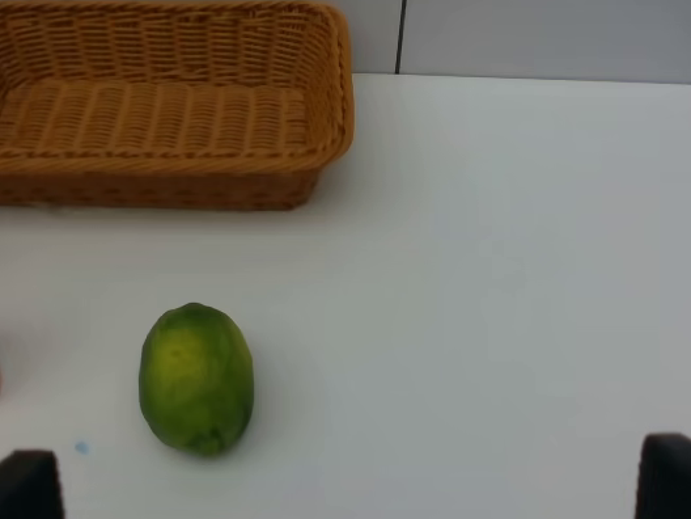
more distant of the orange-tan basket at (130, 178) / the spot at pixel (534, 420) = the orange-tan basket at (130, 178)
more distant of the spot at pixel (605, 278) / the spot at pixel (170, 29) = the spot at pixel (170, 29)
more distant of the spot at pixel (592, 410) / the spot at pixel (669, 89) = the spot at pixel (669, 89)
more distant of the spot at pixel (5, 92) / the spot at pixel (351, 490) = the spot at pixel (5, 92)
true distance the spot at pixel (592, 410) to the orange-tan basket at (130, 178) = 31 cm
measured distance the spot at pixel (351, 490) to the spot at pixel (170, 29) = 39 cm
